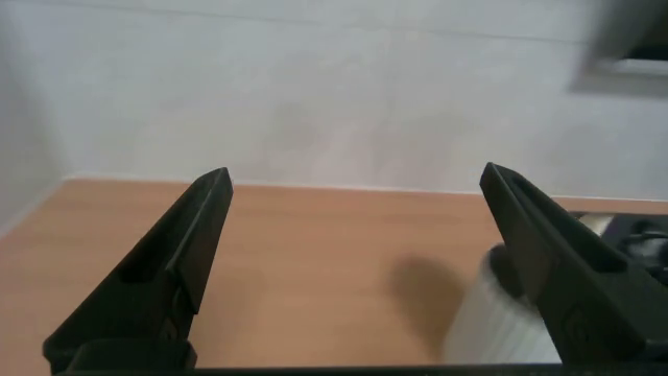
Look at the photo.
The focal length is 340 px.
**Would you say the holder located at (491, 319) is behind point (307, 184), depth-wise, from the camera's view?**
No

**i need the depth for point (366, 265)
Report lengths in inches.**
Approximately 26.6in

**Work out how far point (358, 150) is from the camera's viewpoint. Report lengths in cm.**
Approximately 85.9cm

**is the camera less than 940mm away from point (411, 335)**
Yes

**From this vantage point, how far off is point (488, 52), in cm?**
Approximately 74.3cm

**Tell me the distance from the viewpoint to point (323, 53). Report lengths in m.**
Approximately 0.721m

